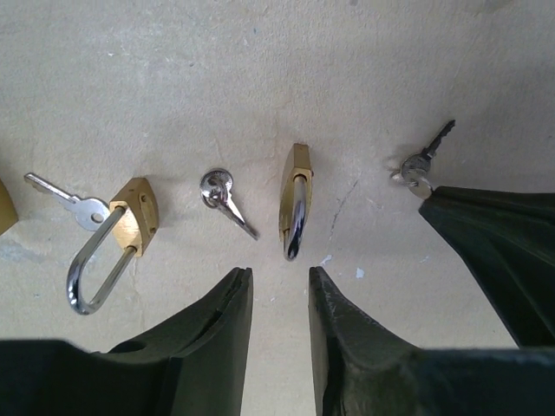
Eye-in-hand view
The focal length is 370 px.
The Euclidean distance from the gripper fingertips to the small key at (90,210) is 11 cm.
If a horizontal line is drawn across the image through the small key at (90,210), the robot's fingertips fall below it.
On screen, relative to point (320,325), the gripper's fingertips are higher.
